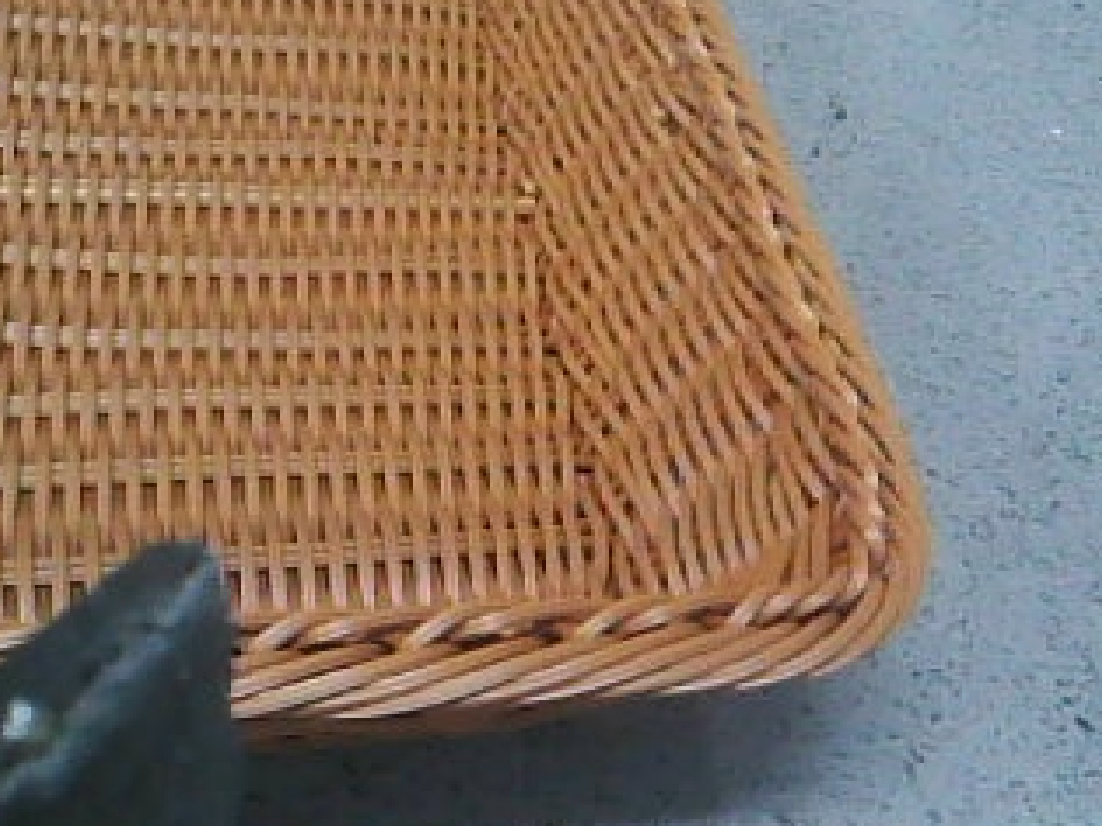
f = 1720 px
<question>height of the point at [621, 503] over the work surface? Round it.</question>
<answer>around 2 cm</answer>
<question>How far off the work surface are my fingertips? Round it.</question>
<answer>around 17 cm</answer>
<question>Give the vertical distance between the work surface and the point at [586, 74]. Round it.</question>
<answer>around 4 cm</answer>
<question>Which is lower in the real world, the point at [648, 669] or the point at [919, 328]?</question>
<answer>the point at [919, 328]</answer>
